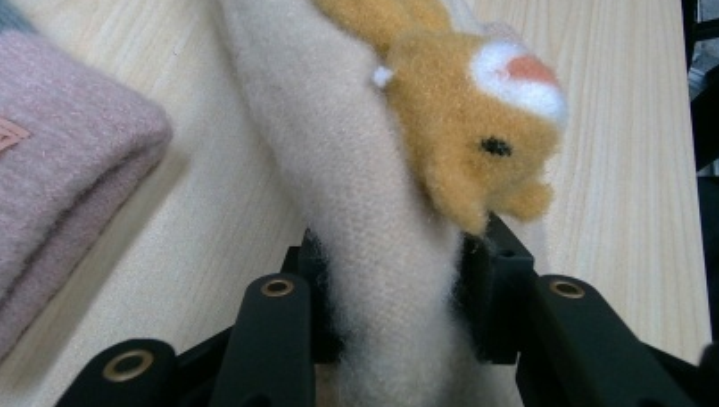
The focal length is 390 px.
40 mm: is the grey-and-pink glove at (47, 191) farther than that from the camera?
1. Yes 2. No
1
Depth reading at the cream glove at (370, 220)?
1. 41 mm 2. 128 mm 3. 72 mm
3
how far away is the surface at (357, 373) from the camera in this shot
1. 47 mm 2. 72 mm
2
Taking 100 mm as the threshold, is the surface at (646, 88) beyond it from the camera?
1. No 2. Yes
2
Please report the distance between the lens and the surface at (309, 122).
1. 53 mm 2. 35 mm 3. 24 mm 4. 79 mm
4
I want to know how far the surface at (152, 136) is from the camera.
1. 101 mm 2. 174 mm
1
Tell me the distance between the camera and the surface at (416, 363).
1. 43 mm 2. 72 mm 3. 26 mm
2
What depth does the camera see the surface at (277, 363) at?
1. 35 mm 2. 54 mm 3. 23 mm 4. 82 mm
2
